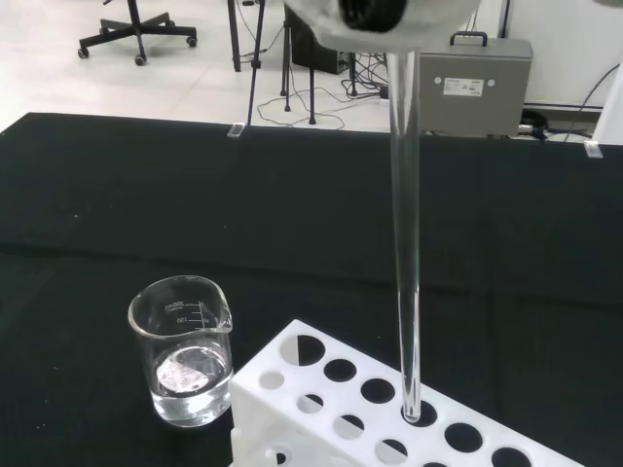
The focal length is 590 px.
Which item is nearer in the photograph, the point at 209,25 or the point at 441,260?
the point at 441,260

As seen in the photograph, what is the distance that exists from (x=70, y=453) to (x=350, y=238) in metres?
0.34

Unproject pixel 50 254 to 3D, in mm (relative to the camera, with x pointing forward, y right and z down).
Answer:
(639, -281, 21)

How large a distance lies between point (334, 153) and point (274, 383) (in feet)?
1.59

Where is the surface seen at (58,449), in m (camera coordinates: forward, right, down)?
(0.441, -0.187, 0.158)

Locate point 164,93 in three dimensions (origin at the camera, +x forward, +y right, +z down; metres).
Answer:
(2.922, -0.730, -0.689)

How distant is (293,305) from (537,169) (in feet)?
1.32

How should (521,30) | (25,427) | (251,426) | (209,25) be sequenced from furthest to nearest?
(209,25) > (521,30) > (25,427) > (251,426)

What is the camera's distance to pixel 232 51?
3.18 m

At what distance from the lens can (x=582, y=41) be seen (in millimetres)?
2385

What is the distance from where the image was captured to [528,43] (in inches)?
91.34

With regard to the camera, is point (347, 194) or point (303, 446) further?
point (347, 194)

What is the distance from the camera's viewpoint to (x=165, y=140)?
85.8 cm

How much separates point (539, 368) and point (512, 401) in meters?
0.05

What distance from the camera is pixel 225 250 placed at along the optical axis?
2.095 feet

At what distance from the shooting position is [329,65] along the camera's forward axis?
3200mm

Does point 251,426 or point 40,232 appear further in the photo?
point 40,232

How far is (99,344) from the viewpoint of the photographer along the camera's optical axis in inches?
20.74

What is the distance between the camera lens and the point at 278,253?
0.63 m

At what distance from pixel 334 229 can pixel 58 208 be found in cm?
33.0

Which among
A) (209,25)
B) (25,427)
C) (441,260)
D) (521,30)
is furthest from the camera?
(209,25)

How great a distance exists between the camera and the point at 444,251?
2.076 ft

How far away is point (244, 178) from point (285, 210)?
0.10 metres
